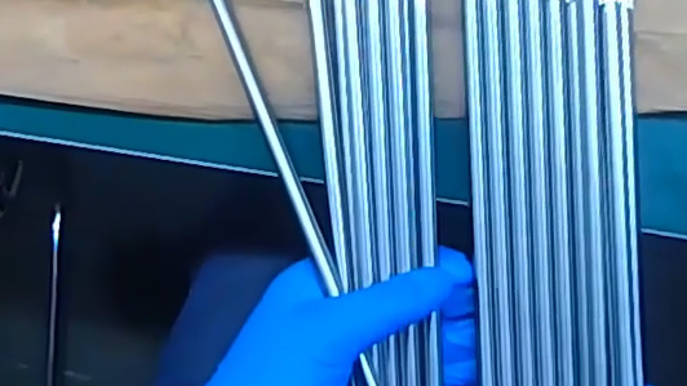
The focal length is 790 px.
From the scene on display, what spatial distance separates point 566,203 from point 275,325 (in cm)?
12.6

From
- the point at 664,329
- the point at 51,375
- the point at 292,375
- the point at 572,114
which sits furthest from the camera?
the point at 51,375

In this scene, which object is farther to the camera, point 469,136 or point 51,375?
point 51,375

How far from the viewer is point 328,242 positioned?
32.1 cm

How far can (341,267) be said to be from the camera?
321 millimetres

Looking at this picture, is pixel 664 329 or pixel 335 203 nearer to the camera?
pixel 335 203

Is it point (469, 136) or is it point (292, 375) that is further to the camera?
point (469, 136)

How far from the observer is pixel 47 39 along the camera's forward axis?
34.4 cm

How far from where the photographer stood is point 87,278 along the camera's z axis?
1.129m

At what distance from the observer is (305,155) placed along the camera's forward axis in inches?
12.89

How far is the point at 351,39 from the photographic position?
322 millimetres

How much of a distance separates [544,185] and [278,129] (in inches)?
4.35

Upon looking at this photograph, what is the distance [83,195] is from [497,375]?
0.897m

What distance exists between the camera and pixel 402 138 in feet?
1.055

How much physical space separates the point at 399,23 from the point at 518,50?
0.161ft

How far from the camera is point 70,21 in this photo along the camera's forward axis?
13.56 inches

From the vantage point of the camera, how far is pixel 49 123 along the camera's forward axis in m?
0.344

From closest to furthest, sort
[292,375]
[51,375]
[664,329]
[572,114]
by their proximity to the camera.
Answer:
[292,375] < [572,114] < [664,329] < [51,375]

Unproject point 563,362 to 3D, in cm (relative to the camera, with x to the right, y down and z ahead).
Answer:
(8.9, 6.9, 32.4)

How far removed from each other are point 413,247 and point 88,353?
0.933 metres

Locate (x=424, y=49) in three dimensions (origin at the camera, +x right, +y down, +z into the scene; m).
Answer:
(0.032, -0.058, 0.321)

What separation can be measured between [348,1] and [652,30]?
0.122m

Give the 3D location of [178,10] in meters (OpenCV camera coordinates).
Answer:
(-0.071, -0.078, 0.339)
